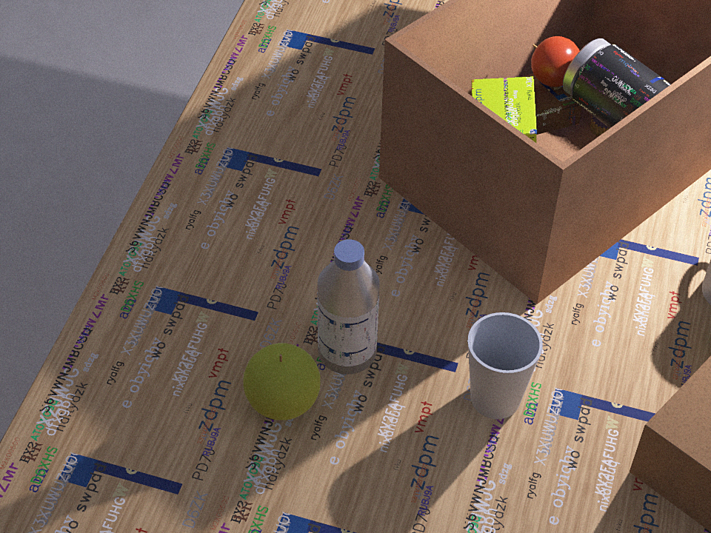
> If I'm looking through this camera, how far away is point (244, 400), in meters?
1.45 metres.
> depth from camera for the bottle near (347, 310)
(Unit: meters)
1.38 metres.
> Estimate the camera's range to point (551, 140). (Unit: meters)
1.69 metres.
> Based on this photo, what's the distance between the bottle near (347, 310) and the cup near (502, 352), in meters?
0.18 metres.
> I'd like to know the distance between the jar near (610, 81) and point (645, 15). (Unit: meters)
0.20 metres.
